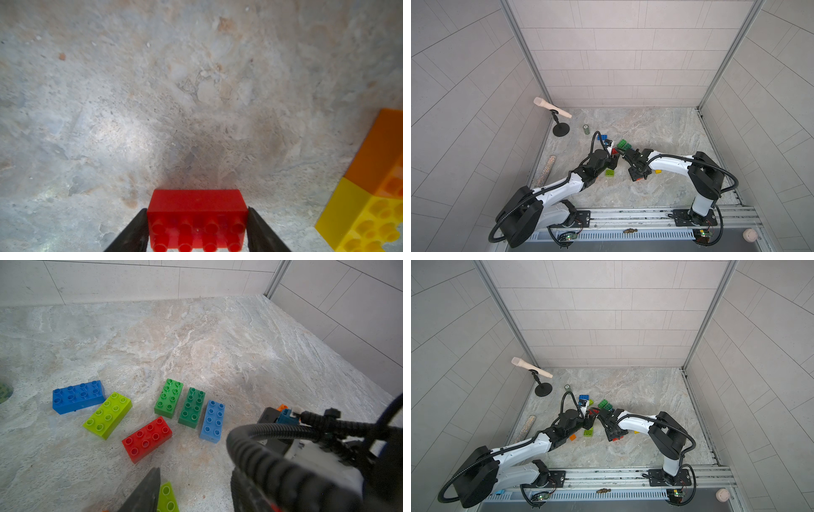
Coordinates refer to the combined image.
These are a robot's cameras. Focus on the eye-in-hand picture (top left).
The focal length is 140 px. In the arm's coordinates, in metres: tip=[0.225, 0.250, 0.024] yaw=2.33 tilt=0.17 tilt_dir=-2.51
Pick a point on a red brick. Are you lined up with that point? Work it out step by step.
Red brick: pixel (196, 201)
Spot straight below the gripper: (196, 213)
Offset right in the image ≈ -0.001 m
Offset up in the image ≈ 0.009 m
Image right, in the arm's axes = (cos(yaw), sin(yaw)) = (cos(2.33), sin(2.33)) = (-0.688, 0.725)
Image up, in the arm's axes = (-sin(yaw), cos(yaw)) = (-0.725, -0.688)
Move = offset right × image right + offset up × image up = -0.001 × (-0.688, 0.725) + 0.009 × (-0.725, -0.688) = (-0.006, -0.007) m
New position = tip + move = (0.225, 0.250) + (-0.006, -0.007) = (0.219, 0.243) m
Length of the move = √((-0.006)² + (-0.007)²) = 0.009 m
Lined up (within 0.02 m)? 0.009 < 0.02, so yes
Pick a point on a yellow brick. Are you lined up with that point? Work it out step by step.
Yellow brick: pixel (349, 218)
Spot straight below the gripper: (196, 213)
Offset right in the image ≈ 0.103 m
Offset up in the image ≈ -0.004 m
Image right, in the arm's axes = (cos(yaw), sin(yaw)) = (cos(2.33), sin(2.33)) = (-0.688, 0.725)
Image up, in the arm's axes = (-sin(yaw), cos(yaw)) = (-0.725, -0.688)
Move = offset right × image right + offset up × image up = 0.103 × (-0.688, 0.725) + (-0.004) × (-0.725, -0.688) = (-0.068, 0.077) m
New position = tip + move = (0.225, 0.250) + (-0.068, 0.077) = (0.157, 0.327) m
Length of the move = √((-0.068)² + 0.077²) = 0.103 m
Lined up (within 0.02 m)? 0.103 ≥ 0.02, so no
